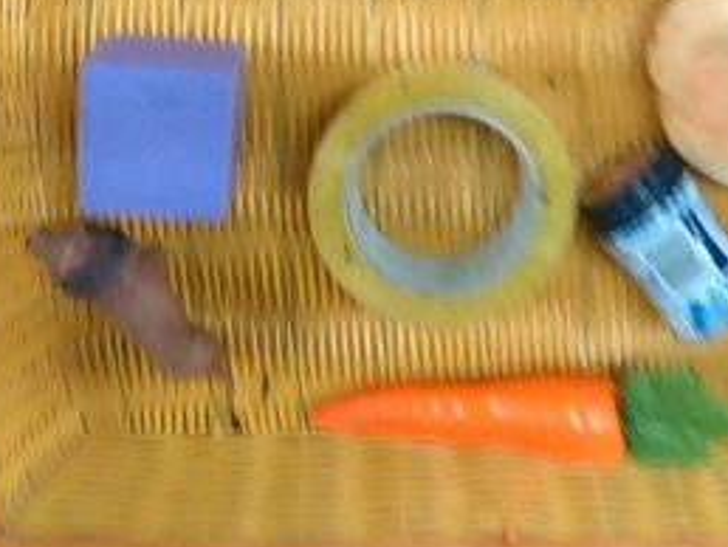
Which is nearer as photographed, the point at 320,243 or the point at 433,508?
the point at 320,243

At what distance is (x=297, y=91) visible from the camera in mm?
488

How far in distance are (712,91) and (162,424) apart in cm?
29.6

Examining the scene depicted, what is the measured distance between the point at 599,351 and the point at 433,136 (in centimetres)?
13.0

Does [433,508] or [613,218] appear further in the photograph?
[433,508]

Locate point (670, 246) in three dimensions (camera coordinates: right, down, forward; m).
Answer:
(0.132, -0.012, 0.466)

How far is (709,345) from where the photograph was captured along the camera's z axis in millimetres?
507

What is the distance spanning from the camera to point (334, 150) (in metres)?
0.45

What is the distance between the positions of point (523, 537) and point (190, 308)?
0.18 metres

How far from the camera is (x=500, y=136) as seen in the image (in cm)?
49.3

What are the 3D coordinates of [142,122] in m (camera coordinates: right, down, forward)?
(-0.086, -0.059, 0.429)

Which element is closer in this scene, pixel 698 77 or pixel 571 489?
pixel 698 77

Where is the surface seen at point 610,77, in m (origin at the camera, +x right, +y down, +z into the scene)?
(0.111, -0.088, 0.481)

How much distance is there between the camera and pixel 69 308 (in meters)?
0.52

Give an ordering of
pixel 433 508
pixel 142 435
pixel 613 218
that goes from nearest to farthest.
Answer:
1. pixel 613 218
2. pixel 433 508
3. pixel 142 435

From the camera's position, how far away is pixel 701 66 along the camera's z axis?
0.43 meters

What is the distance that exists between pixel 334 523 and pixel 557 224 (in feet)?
0.55

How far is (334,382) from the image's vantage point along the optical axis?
1.729ft

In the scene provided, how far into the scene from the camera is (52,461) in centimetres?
51.6

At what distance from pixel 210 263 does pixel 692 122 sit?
0.743 feet

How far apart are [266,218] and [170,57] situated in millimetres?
96

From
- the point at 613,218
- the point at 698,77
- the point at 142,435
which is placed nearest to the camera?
the point at 698,77

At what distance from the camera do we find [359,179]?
1.641 ft
